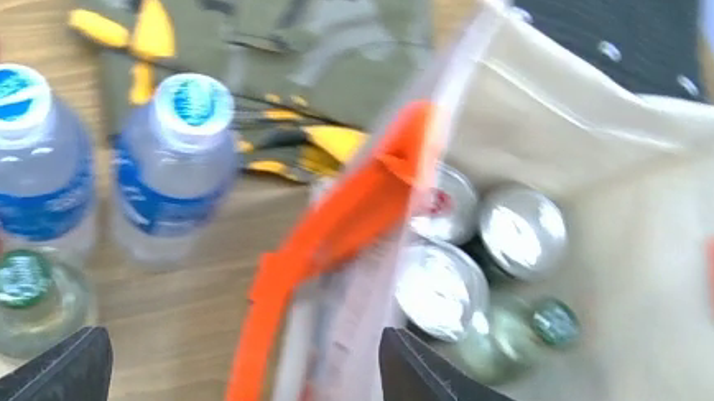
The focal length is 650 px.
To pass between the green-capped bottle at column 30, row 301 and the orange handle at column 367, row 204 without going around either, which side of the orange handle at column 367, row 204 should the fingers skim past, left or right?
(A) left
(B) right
(A)
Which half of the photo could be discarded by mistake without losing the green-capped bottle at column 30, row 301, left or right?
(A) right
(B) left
(A)
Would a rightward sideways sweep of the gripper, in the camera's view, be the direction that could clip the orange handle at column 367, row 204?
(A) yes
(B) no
(A)
